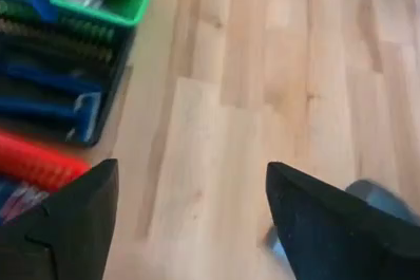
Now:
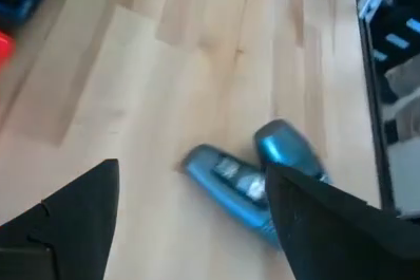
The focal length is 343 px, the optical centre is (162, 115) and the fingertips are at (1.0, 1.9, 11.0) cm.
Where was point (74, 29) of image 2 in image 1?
[141, 113]
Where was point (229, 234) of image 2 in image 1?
out of view
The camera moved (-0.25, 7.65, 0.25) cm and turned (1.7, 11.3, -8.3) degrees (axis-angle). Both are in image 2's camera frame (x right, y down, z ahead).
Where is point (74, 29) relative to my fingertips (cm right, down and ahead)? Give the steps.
In image 1: (141, 113)
Lens distortion: small
With the camera's turn undone = (141, 113) rotated by (-1.7, -11.3, 8.3) degrees = (71, 115)
Shift in y = 115 - 29 = 86 px
Pixels from centre = 115 - 115 = 0 px
Depth = (focal length * move down - pixels from centre * move ahead) / shift = (343 * 7.65 - 0 * 0.25) / 86 = (2623.95 - 0) / 86 = 2623.95 / 86 = 30.5 cm
Right of the camera = (x - centre x) * depth / focal length = (74 - 162) * 30.5 / 343 = -7.8 cm
Down from the camera = (y - centre y) * depth / focal length = (29 - 115) * 30.5 / 343 = -7.6 cm
From the fingertips = (right, down, depth) - fingertips = (-7.8, -7.6, 30.5) - (1.0, 1.9, 11.0) = (-8.8, -9.5, 19.5) cm
Between the fingers? no
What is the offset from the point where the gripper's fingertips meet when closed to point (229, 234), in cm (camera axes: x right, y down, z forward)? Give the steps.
In image 1: out of view, so can't triangulate
Depth by eye ≈ 27.4 cm
Right of the camera = (x - centre x) * depth / focal length = (229 - 162) * 27.4 / 343 = 5.4 cm
Down from the camera = (y - centre y) * depth / focal length = (234 - 115) * 27.4 / 343 = 9.5 cm
From the fingertips = (right, down, depth) - fingertips = (5.4, 9.5, 27.4) - (1.0, 1.9, 11.0) = (4.4, 7.6, 16.4) cm
Between the fingers? no
